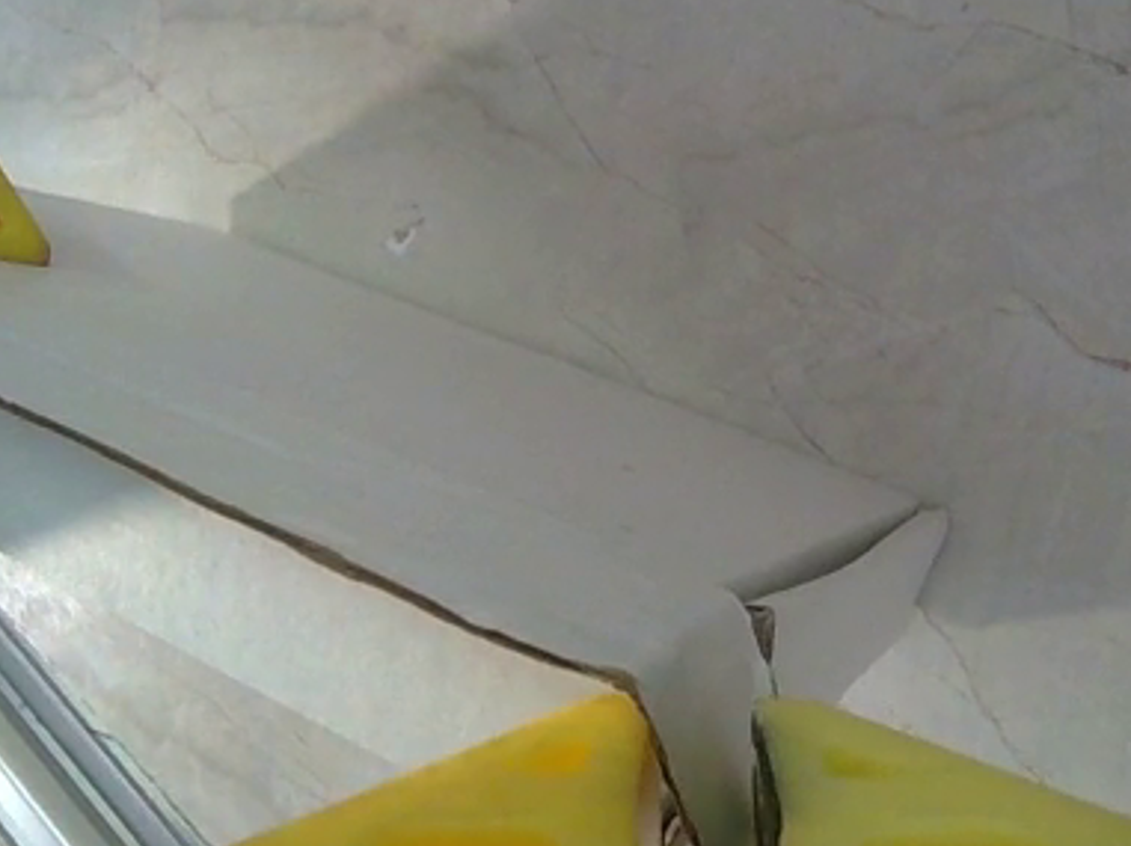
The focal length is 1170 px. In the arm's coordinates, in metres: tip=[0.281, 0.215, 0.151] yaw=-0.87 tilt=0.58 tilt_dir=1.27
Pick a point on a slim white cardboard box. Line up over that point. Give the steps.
Slim white cardboard box: pixel (589, 565)
Going straight down, the gripper lands at: (708, 758)
Error right in the picture ≈ -0.014 m
Error up in the picture ≈ 0.013 m
Picture right, in the arm's axes = (cos(yaw), sin(yaw)) = (cos(-0.87), sin(-0.87)) = (0.645, -0.764)
Picture up, in the arm's axes = (-sin(yaw), cos(yaw)) = (0.764, 0.645)
Move = error right × picture right + error up × picture up = -0.014 × (0.645, -0.764) + 0.013 × (0.764, 0.645) = (0.001, 0.019) m
New position = tip + move = (0.281, 0.215) + (0.001, 0.019) = (0.282, 0.234) m
Distance to move = √(0.001² + 0.019²) = 0.019 m
Lined up before moving (within 0.02 m)? 0.019 < 0.02, so yes
